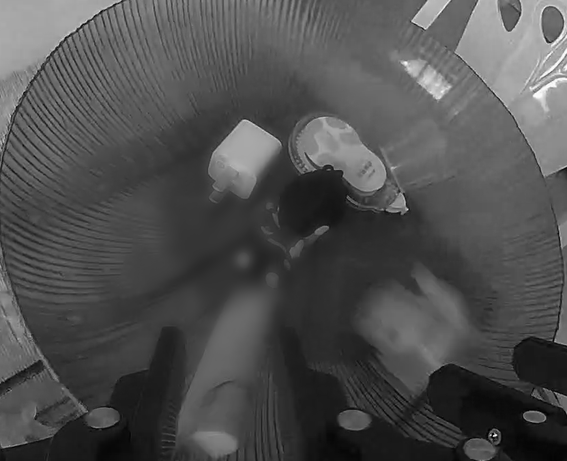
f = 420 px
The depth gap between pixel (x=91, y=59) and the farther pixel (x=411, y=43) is 6.5 cm.
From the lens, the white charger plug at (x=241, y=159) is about 20.8 cm away.
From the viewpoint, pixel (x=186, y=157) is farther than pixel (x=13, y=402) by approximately 7.7 cm.
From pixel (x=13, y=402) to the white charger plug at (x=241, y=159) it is 16.3 cm.
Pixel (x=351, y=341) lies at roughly 20.8 cm from the camera.
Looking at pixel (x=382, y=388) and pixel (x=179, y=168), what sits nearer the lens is pixel (x=382, y=388).
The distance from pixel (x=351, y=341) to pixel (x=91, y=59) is 18.9 cm.
